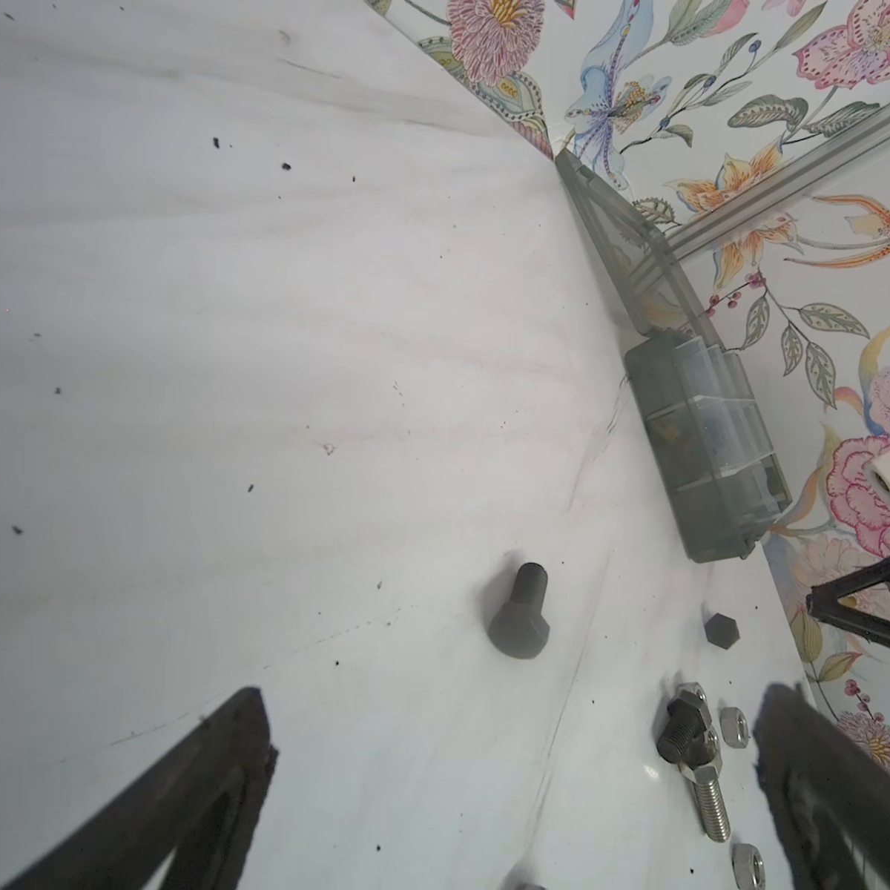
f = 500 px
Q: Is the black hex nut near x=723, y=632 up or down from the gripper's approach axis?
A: Down.
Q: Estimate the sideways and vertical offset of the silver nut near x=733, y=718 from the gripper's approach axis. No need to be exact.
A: Right: 171 millimeters, down: 271 millimeters.
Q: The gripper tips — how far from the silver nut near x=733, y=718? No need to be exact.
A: Roughly 373 millimeters.
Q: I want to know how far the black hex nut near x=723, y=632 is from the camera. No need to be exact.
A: Roughly 416 millimeters.
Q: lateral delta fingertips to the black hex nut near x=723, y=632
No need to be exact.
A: Right: 176 millimeters.
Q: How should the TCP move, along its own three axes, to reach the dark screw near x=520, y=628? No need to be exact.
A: Right: 3 millimeters, down: 81 millimeters, forward: 98 millimeters.
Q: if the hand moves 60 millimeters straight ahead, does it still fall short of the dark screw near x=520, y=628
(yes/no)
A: Yes.
